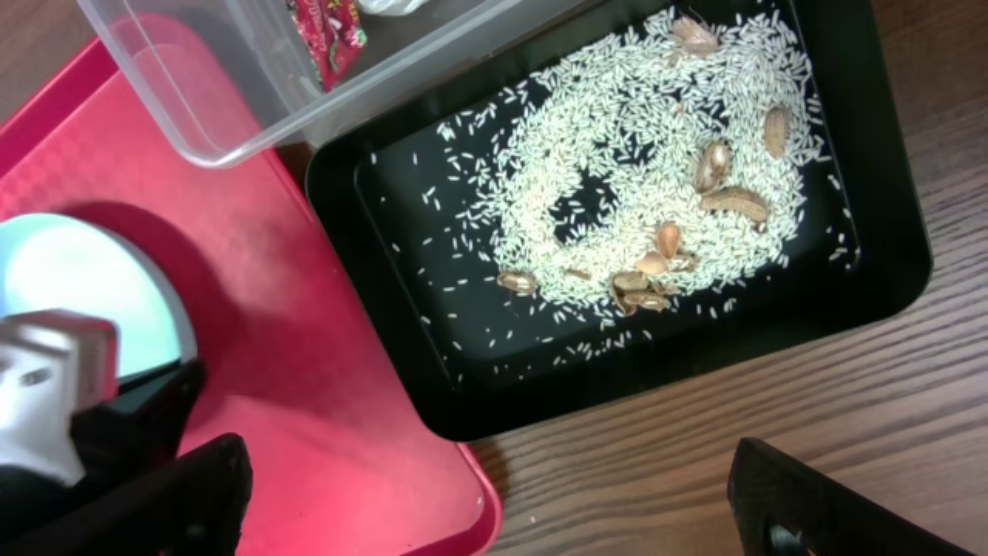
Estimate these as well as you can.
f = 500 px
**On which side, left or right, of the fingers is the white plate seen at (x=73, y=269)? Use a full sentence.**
Relative to my fingers, the white plate seen at (x=73, y=269) is on my left.

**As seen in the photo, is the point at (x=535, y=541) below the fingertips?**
Yes.

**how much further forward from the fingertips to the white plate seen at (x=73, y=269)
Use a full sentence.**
Projected onto the approach axis, the distance from the fingertips to the white plate seen at (x=73, y=269) comes to 243 mm.

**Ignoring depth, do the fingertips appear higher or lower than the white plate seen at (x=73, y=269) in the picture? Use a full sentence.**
In the picture, the fingertips appear lower than the white plate seen at (x=73, y=269).

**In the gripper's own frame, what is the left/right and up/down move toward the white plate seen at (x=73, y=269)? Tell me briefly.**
Move 292 mm to the left and 68 mm down.

